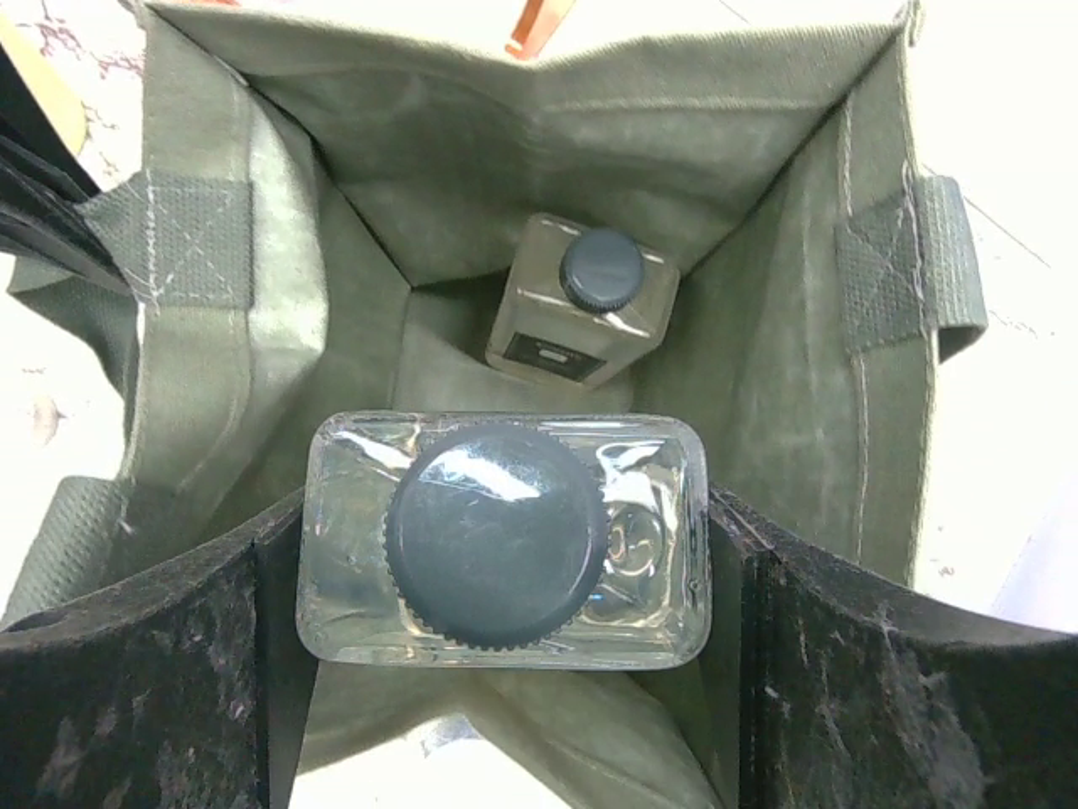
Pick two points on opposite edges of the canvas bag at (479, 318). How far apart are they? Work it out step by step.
True size ≈ 31.1 cm
Opposite edges: (39, 311), (982, 326)
Size in pixels = √((982 - 39)² + (326 - 311)²) = 943 px
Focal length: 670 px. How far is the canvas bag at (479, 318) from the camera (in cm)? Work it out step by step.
Depth = focal length · true size / size in pixels = 670 · 31.1 / 943 = 22.1 cm
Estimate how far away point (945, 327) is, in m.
0.17
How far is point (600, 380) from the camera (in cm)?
39.9
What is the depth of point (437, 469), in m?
0.10
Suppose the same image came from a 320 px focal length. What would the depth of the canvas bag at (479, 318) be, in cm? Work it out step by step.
Depth = focal length · true size / size in pixels = 320 · 31.1 / 943 = 10.6 cm
